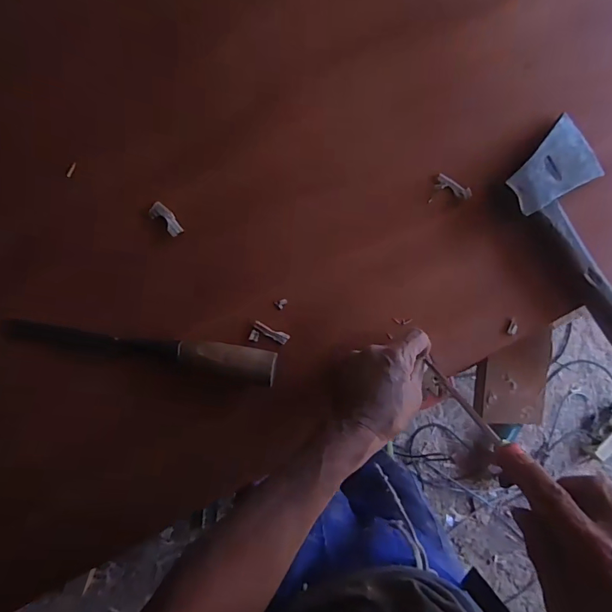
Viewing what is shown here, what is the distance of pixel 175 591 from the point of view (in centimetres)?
32.0

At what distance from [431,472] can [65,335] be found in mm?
1057

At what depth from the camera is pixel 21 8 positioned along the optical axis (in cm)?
49.5

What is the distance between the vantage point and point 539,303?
509 mm

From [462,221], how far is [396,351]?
0.626 ft

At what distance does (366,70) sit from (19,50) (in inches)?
15.59

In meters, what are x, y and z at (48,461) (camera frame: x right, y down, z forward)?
(-0.343, 0.207, 0.583)

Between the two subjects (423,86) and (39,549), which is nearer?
(423,86)

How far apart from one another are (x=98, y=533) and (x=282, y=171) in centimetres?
58.6

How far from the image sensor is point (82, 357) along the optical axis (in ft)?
2.035

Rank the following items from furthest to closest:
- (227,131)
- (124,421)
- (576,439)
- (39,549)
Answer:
(576,439) > (124,421) > (39,549) > (227,131)

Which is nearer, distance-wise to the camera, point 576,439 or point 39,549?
point 39,549

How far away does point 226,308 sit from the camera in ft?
1.504

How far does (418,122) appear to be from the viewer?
1.636 ft

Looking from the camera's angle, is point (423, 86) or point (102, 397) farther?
point (102, 397)

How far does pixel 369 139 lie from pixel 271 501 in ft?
1.286

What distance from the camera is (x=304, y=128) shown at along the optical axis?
483mm

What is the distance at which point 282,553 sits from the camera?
1.192ft

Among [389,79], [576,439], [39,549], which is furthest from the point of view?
[576,439]

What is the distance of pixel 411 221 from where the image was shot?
1.715ft

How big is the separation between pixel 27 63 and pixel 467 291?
0.582m

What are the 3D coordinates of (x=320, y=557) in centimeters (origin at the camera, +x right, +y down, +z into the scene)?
(1.5, 26.1, 45.6)

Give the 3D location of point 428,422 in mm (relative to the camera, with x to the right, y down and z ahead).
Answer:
(354, 337, 1268)
